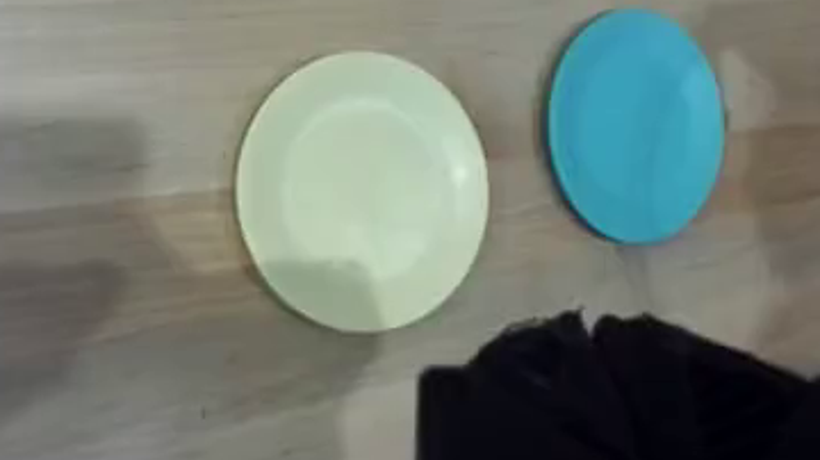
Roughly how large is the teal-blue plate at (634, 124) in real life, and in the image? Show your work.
Real size ≈ 11.5 cm
Edges: (634, 10), (634, 244)
Size in pixels = 244 - 10 = 234 px
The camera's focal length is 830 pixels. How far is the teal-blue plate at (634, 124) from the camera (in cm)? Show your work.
Depth = focal length × real size / size in pixels = 830 × 11.5 / 234 = 40.8 cm
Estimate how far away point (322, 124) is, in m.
0.335
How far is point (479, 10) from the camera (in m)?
0.373
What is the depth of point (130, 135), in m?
0.304
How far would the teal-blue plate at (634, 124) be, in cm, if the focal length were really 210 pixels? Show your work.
Depth = focal length × real size / size in pixels = 210 × 11.5 / 234 = 10.3 cm
